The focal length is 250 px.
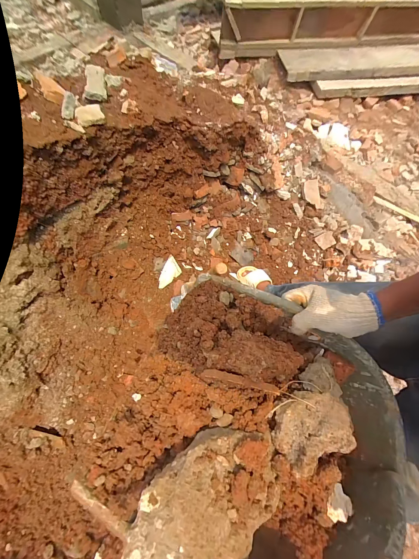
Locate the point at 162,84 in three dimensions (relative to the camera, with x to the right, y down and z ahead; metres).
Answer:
(-0.224, -0.923, 1.200)

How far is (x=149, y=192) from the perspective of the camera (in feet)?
3.717

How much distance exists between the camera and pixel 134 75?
1.155 m

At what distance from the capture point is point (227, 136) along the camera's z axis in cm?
111.7

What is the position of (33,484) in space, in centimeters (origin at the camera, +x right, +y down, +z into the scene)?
(-67.9, 78.9, 97.5)

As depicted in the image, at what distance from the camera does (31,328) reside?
100.1cm

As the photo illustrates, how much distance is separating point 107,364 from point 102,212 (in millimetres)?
651

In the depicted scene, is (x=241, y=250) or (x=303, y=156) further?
(x=303, y=156)

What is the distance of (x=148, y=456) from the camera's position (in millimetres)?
301

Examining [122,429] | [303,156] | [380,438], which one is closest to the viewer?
[122,429]

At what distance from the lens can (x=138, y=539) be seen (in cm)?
22.7

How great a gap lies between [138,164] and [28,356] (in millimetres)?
868

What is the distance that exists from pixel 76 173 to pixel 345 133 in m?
2.179

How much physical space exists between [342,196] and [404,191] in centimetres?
75.7

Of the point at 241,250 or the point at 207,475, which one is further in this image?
the point at 241,250

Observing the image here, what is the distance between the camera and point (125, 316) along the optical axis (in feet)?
3.764

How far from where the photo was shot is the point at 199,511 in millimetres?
241

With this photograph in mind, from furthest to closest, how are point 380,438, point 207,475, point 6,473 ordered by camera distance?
point 6,473, point 380,438, point 207,475

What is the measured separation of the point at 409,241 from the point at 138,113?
5.647 ft

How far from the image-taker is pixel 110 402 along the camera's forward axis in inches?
42.01

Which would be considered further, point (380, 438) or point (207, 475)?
point (380, 438)

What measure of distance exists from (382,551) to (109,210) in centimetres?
115.3

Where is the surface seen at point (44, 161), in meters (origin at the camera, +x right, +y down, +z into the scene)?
(-0.510, -0.366, 0.785)
